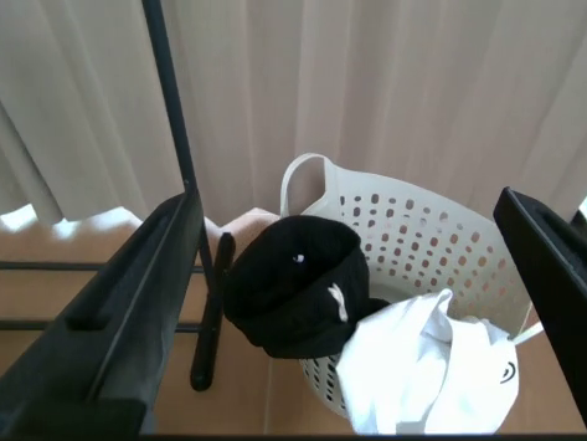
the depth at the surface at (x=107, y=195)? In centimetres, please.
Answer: 109.3 cm
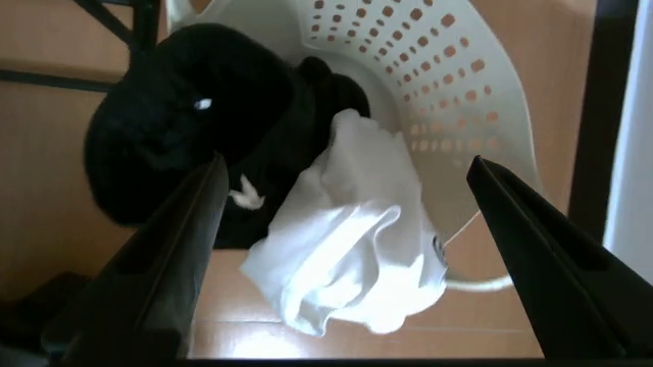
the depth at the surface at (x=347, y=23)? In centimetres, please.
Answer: 53.2 cm
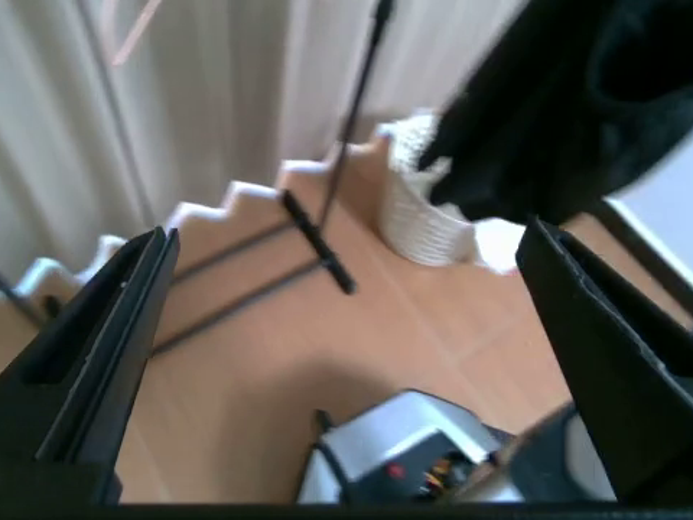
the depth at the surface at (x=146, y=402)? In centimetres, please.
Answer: 115.5 cm
